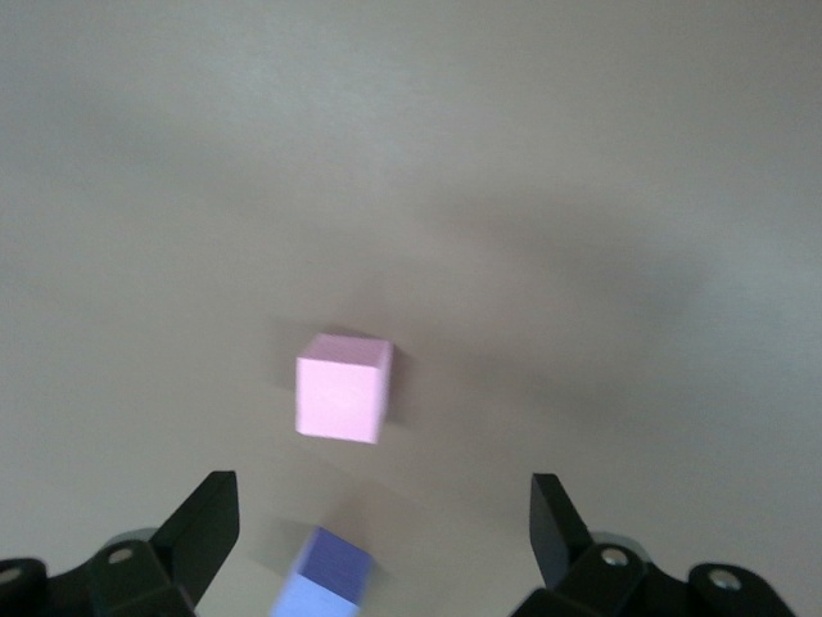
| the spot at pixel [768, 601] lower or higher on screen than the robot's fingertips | lower |
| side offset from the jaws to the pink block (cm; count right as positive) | -4.3 |
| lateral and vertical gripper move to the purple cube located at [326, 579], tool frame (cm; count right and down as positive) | -6.8, 19.5 |
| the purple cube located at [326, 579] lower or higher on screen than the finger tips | lower |
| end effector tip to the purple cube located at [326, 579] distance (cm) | 32.9 |
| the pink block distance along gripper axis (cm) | 20.6 |
